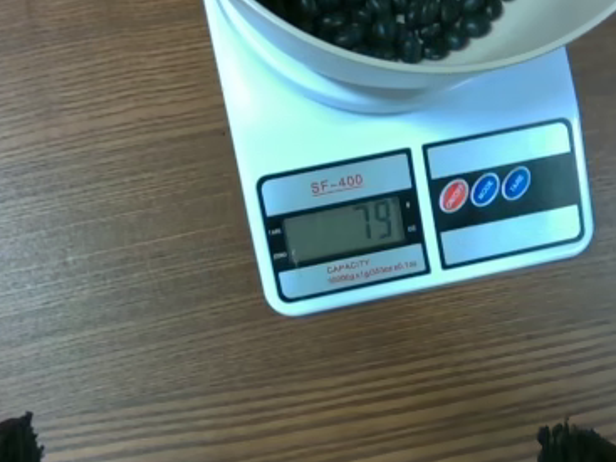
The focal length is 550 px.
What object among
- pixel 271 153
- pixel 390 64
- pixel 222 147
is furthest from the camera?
pixel 222 147

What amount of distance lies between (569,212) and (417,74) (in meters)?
0.127

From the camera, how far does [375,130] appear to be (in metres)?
0.235

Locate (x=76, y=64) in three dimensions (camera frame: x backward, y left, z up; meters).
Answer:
(-0.252, 0.106, 0.076)

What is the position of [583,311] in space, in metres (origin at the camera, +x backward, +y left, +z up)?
(-0.261, -0.133, -0.039)

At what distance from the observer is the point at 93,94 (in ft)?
0.825

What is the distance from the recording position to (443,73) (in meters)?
0.157

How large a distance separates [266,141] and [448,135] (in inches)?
3.10

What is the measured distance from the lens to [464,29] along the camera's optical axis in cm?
21.6

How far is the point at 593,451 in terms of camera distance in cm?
8.5

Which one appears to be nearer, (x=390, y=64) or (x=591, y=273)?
(x=390, y=64)

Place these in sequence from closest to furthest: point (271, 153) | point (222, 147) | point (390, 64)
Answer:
1. point (390, 64)
2. point (271, 153)
3. point (222, 147)

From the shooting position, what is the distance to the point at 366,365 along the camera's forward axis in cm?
25.3

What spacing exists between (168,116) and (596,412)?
24.7 centimetres

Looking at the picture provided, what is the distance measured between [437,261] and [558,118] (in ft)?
0.269

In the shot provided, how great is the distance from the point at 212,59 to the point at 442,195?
122mm

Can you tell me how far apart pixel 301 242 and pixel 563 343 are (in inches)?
5.40

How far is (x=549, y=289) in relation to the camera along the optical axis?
26.0 cm

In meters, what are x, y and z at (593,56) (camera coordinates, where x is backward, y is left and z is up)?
(-0.268, -0.139, 0.085)

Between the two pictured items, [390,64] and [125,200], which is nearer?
[390,64]

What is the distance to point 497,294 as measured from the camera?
25.8 centimetres

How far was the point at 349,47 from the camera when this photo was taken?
0.684ft
